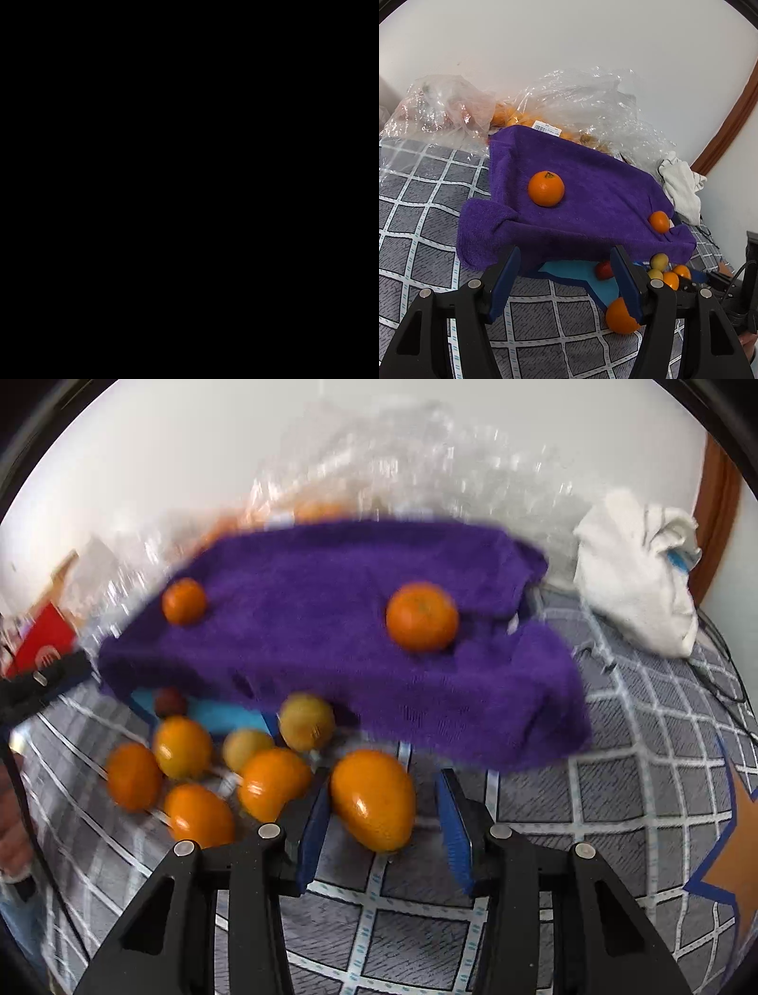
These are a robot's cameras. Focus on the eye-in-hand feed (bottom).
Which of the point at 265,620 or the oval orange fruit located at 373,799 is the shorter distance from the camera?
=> the oval orange fruit located at 373,799
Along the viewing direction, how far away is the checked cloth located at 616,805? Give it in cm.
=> 10.1 centimeters
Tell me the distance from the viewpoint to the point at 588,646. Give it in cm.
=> 16.5 centimeters
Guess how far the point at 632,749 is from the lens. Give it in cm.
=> 11.3 centimeters
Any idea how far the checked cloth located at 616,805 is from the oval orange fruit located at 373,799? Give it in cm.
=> 11.7 centimeters
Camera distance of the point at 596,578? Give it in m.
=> 0.174 meters
